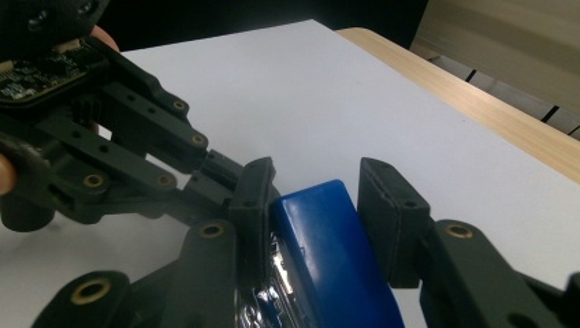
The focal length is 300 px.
Between the spot at (486, 85) and the spot at (218, 134), what's the distance? Give it in metres. Just the number. 1.962
Between the spot at (334, 37) and the spot at (383, 153), what's the distance? Give it in metres. Just the number. 0.239
Between the spot at (413, 29) and the spot at (58, 243), what's the distance? Give it in metres. Just the number. 1.266
